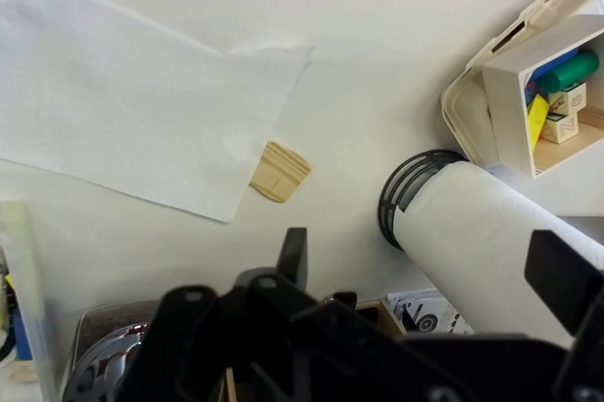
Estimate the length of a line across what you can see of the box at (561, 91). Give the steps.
Physical span ≈ 14.7 cm
Endpoints: (533, 36), (590, 145)
Span in pixels = √((590 - 533)² + (145 - 36)²) = 123 px
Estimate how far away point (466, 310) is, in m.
0.44
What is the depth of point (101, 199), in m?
0.45
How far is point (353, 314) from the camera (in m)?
0.10
